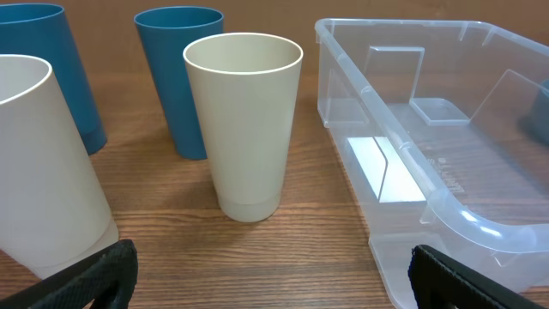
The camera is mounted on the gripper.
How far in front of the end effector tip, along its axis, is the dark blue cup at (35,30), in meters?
0.213
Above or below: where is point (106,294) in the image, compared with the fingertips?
below
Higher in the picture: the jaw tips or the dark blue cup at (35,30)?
the dark blue cup at (35,30)
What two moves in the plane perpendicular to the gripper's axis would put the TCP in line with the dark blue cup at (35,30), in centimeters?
22.6 left, 6.3 up
